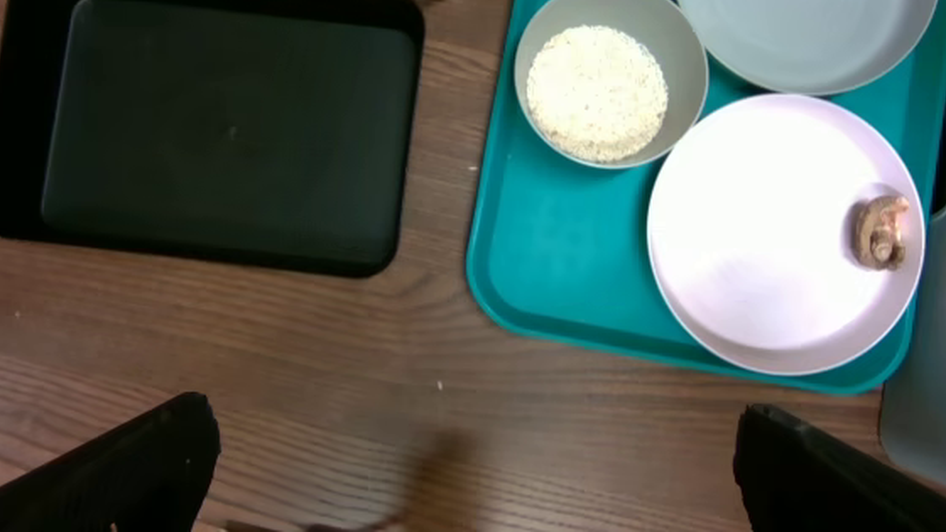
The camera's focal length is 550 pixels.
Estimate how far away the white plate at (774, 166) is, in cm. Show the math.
Physical size ~ 18.6 cm
Edge pixels: (785, 95), (785, 374)
Size in pixels = 374 - 95 = 279 px
Depth = focal length * physical size / size in pixels = 550 * 18.6 / 279 = 36.7 cm
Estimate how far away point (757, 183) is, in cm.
38.0
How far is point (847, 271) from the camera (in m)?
0.376
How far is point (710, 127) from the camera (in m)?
0.367
